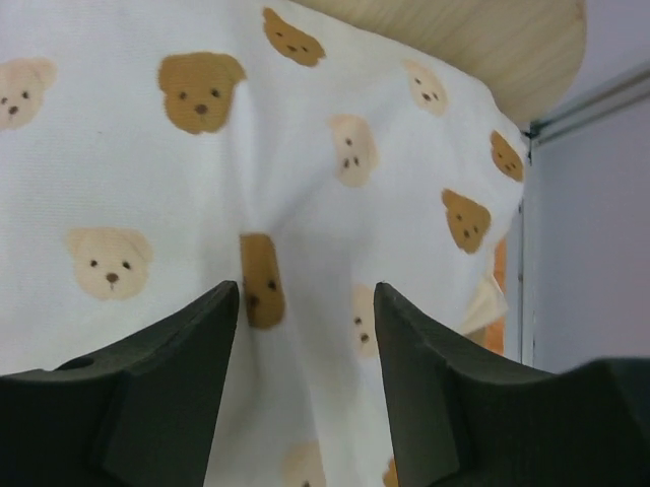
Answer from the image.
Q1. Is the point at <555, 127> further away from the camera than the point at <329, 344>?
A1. yes

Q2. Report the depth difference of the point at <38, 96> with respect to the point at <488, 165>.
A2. -102 mm

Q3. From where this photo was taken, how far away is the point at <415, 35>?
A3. 276 mm

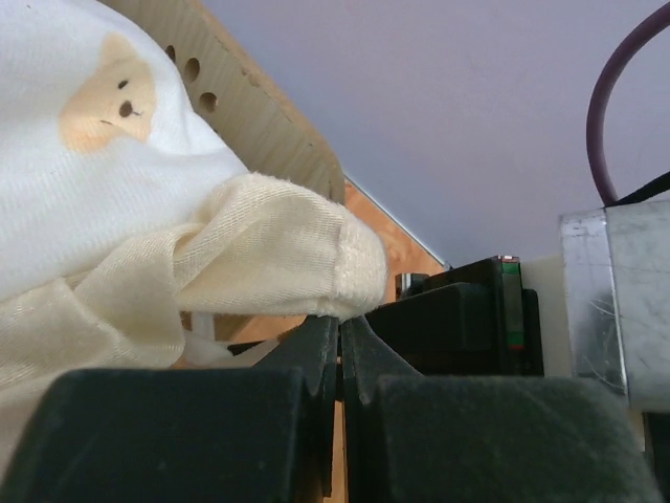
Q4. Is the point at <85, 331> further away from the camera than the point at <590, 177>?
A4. no

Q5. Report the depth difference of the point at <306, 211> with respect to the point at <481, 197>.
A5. -431 mm

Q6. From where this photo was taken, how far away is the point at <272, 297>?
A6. 106 mm

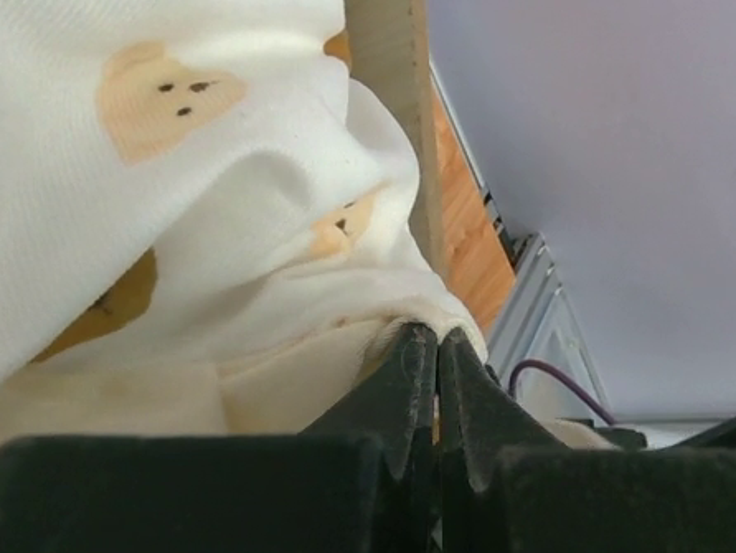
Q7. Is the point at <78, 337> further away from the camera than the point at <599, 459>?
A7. yes

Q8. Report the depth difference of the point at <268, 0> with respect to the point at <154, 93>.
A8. 22 mm

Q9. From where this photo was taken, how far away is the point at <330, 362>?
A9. 135 mm

